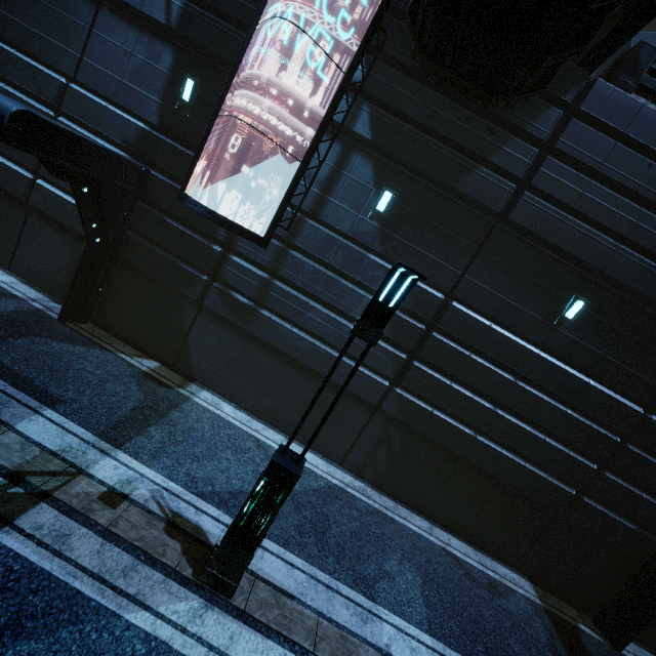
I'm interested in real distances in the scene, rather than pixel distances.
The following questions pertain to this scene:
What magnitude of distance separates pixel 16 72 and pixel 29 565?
1220cm

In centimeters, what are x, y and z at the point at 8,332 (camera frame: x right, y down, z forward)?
(-769, 11, 790)

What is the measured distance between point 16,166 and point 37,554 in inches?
419

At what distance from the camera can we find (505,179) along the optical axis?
321 inches

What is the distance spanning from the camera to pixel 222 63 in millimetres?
8562

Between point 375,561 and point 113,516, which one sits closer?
point 113,516

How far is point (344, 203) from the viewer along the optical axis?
883 cm

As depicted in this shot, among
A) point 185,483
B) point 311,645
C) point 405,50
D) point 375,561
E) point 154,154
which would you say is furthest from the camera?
point 154,154

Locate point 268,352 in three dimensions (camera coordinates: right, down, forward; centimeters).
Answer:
(-178, 71, 973)

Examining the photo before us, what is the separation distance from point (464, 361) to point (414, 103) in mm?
6689

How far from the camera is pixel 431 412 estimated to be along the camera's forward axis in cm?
923

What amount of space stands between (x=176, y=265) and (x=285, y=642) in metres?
8.74

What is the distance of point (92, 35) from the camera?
8906 millimetres

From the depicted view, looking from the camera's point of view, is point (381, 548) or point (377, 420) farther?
point (377, 420)

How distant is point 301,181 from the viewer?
349 inches

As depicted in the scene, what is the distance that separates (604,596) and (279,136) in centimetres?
1614

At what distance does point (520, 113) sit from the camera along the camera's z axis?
785 centimetres

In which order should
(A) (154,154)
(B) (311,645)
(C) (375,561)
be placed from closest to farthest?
1. (B) (311,645)
2. (C) (375,561)
3. (A) (154,154)

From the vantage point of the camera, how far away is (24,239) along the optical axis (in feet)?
33.0

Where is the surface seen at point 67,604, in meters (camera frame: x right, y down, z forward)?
(-3.29, 3.48, 4.13)

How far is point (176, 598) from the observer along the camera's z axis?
4801 millimetres

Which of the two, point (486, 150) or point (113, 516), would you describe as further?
point (486, 150)

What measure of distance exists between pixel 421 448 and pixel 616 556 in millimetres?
6358
